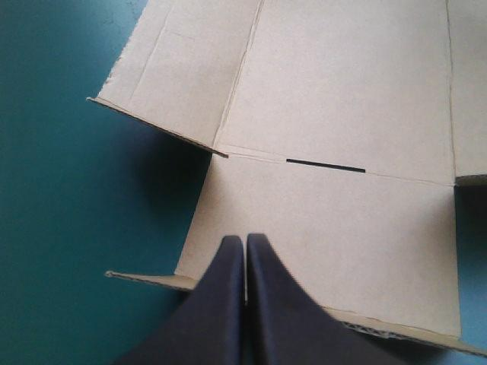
Question: In the end effector's frame, what displacement reaches the box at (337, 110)?
(a) left by 3.1 inches; up by 0.2 inches; forward by 7.9 inches
(b) right by 3.1 inches; up by 0.2 inches; forward by 7.9 inches
Answer: (b)

